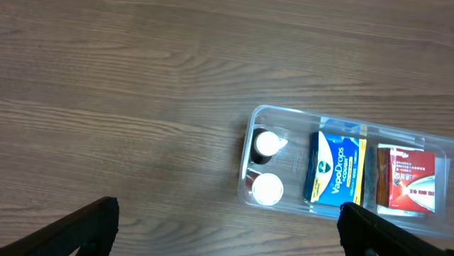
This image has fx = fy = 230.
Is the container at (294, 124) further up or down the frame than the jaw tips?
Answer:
up
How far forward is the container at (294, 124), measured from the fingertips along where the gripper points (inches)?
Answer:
9.9
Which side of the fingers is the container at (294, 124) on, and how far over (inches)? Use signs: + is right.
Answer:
+4.1
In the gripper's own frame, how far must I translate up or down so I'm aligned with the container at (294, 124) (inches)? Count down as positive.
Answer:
+3.1
